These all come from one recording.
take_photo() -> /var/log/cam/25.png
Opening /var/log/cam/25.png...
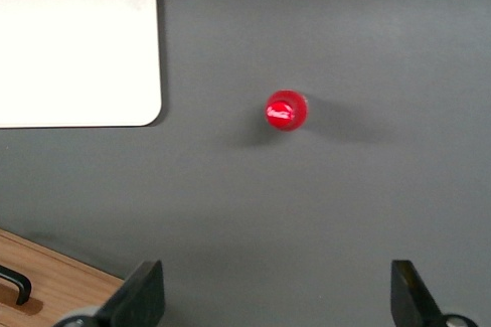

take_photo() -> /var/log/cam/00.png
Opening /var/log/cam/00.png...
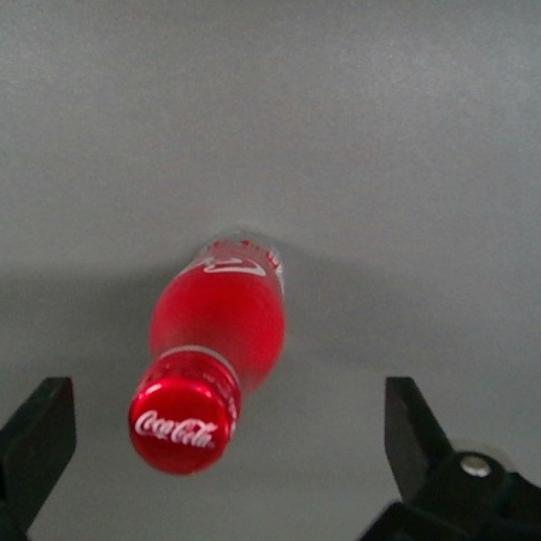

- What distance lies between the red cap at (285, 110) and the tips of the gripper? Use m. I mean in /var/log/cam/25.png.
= 0.341
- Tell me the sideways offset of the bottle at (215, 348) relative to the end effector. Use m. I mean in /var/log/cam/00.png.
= 0.003 to the left
